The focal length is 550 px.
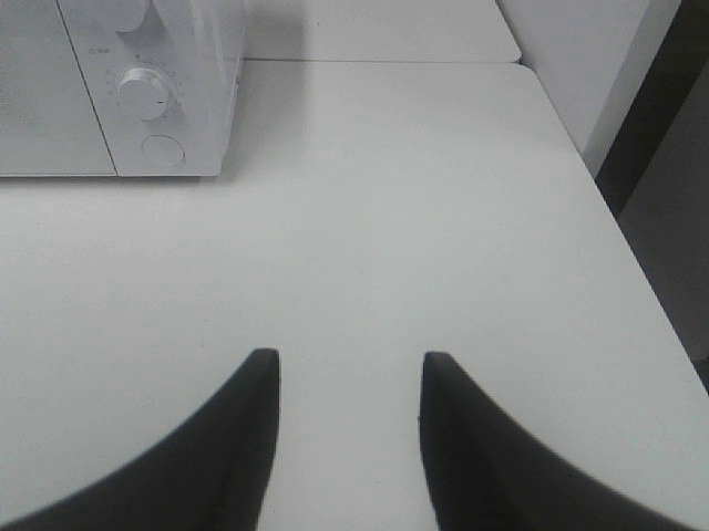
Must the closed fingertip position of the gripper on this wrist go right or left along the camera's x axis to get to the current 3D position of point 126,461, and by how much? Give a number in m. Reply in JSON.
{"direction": "left", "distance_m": 0.143}

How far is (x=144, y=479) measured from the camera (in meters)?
0.069

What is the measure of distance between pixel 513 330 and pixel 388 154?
230mm

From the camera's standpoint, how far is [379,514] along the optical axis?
0.333 meters

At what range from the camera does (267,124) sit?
59.5 centimetres

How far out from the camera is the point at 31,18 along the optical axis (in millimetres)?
397

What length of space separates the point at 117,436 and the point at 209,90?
0.276 meters

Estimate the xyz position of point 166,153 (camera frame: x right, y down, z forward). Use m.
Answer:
(-0.167, -0.082, 0.494)

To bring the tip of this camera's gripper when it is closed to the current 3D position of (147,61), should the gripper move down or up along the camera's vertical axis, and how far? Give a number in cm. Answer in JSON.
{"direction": "up", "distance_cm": 17.3}

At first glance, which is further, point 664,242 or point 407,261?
point 664,242

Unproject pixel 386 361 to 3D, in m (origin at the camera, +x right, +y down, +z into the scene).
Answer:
(0.022, 0.084, 0.403)

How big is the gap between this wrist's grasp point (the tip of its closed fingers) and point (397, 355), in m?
0.291

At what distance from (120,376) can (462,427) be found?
35.6 centimetres

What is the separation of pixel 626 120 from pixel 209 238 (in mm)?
430

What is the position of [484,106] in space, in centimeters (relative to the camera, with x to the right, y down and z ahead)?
(14.6, -15.7, 62.8)

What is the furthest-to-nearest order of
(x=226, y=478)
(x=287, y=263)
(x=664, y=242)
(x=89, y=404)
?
(x=664, y=242)
(x=287, y=263)
(x=89, y=404)
(x=226, y=478)

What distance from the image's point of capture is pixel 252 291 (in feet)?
1.452

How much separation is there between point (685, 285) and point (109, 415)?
1.128 meters

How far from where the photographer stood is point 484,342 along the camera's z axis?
16.36 inches

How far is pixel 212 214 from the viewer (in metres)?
0.502

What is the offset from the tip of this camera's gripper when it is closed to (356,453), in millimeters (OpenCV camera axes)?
(0, 102, 236)

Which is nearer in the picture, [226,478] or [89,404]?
[226,478]

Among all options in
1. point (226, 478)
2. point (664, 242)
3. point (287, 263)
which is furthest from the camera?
point (664, 242)

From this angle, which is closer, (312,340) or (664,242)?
(312,340)

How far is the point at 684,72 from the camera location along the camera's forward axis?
1.019 m

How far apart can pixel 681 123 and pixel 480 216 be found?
869mm

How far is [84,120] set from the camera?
1.517 ft
